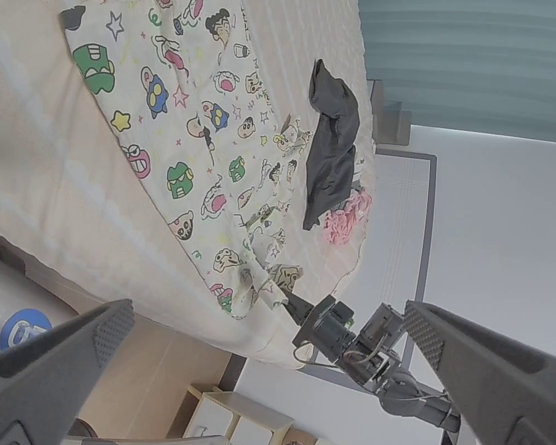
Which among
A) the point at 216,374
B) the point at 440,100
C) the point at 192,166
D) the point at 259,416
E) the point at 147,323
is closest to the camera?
the point at 192,166

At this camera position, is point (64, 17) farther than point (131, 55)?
No

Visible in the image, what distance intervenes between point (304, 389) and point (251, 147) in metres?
1.349

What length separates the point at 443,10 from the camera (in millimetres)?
1151

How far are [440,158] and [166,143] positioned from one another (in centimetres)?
196.7

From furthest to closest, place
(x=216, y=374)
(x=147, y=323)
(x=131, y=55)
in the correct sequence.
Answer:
(x=216, y=374) → (x=147, y=323) → (x=131, y=55)

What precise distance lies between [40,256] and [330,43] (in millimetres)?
949

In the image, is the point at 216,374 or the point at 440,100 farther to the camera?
the point at 440,100

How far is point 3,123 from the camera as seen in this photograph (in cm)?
16.5

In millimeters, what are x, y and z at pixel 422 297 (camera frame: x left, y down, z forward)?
(-759, 418, 1447)

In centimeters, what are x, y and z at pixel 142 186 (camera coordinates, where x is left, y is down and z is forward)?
(15.7, -3.8, 31.3)

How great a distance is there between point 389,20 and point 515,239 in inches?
58.11

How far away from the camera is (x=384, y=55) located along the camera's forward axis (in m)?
1.574

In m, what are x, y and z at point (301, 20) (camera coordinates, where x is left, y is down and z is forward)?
(-0.061, -0.495, 0.600)

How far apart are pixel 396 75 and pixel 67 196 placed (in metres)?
2.003

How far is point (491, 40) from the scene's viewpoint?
1179 millimetres

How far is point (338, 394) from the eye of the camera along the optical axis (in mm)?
1350

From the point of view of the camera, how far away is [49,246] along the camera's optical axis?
25.5 centimetres

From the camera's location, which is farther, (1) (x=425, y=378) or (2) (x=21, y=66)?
(1) (x=425, y=378)

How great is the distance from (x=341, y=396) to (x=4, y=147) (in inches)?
62.37

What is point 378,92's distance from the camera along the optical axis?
5.921 ft

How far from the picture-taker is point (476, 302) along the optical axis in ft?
4.363

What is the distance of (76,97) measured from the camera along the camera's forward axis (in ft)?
0.694
